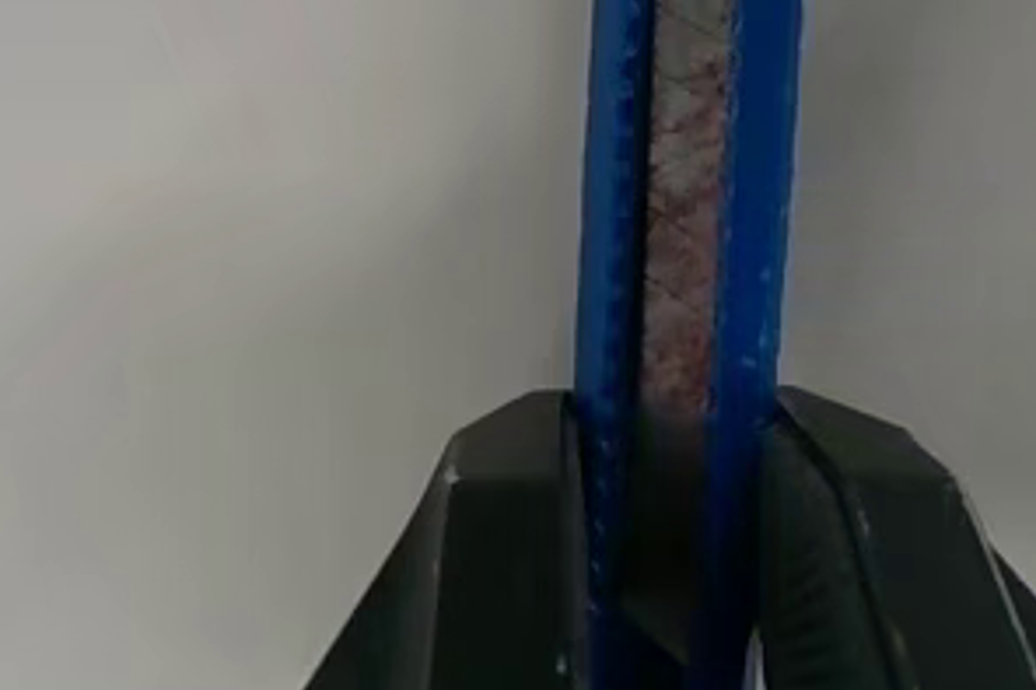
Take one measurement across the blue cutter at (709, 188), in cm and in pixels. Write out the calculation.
Real span ≈ 1.3 cm
Opposite edges: (586, 180), (789, 194)
Span in pixels = √((789 - 586)² + (194 - 180)²) = 203 px
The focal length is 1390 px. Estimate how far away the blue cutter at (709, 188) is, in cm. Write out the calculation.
Distance from the camera = focal length · real span / span in pixels = 1390 · 1.3 / 203 = 8.9 cm
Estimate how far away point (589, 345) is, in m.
0.092
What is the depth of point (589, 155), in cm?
9.1
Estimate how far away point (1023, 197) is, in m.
0.103
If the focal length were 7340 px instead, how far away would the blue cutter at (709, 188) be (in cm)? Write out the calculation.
Distance from the camera = focal length · real span / span in pixels = 7340 · 1.3 / 203 = 47.0 cm
